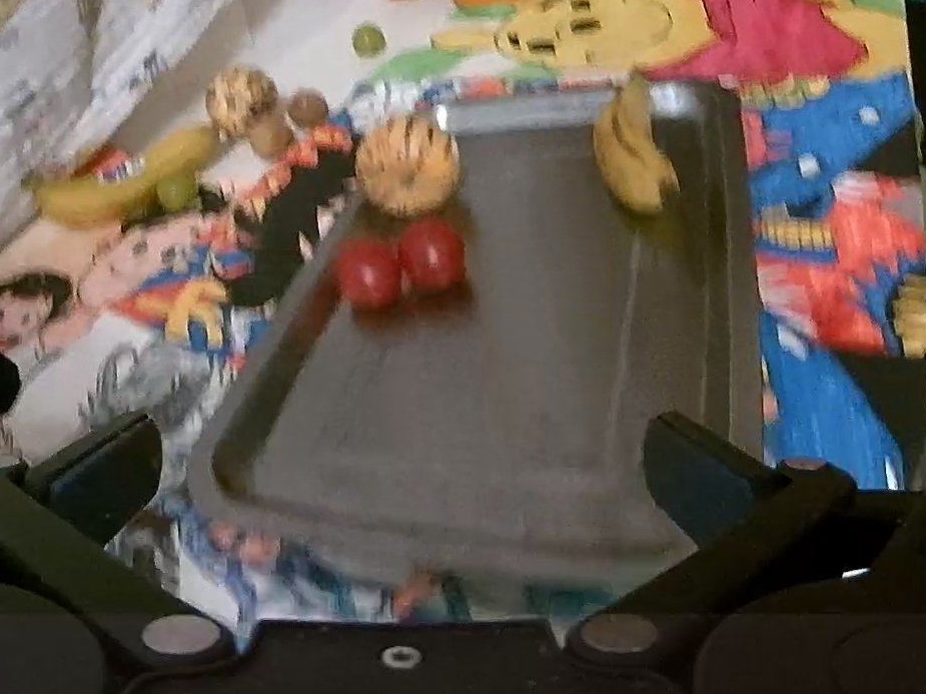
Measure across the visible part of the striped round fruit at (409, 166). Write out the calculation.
Physical span ≈ 5.3 cm
Edges: (356, 174), (459, 159)
Span in pixels = √((459 − 356)² + (174 − 159)²) = 104 px
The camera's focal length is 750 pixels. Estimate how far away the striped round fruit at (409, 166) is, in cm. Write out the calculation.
Distance = focal length × physical span ÷ span in pixels = 750 × 5.3 ÷ 104 = 38.2 cm
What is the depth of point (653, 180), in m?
0.320
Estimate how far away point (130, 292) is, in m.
0.389
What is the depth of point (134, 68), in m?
0.507
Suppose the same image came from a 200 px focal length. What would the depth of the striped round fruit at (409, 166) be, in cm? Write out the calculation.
Distance = focal length × physical span ÷ span in pixels = 200 × 5.3 ÷ 104 = 10.2 cm
